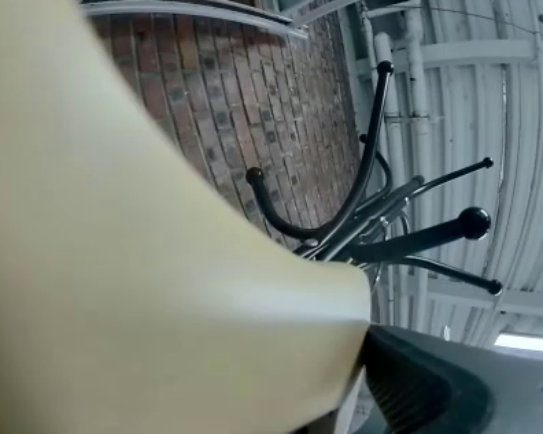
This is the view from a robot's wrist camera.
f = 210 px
Seen from the camera, the point at (x=497, y=60) lies at a depth of 564 millimeters.
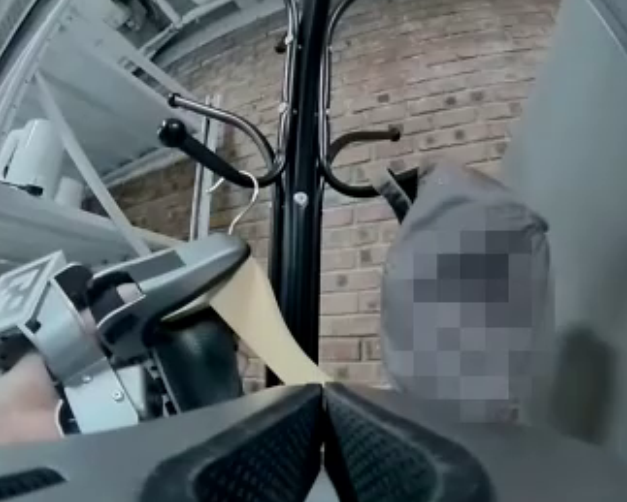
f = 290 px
Seen from the camera, the point at (x=183, y=400) lies at a depth of 165 millimeters.
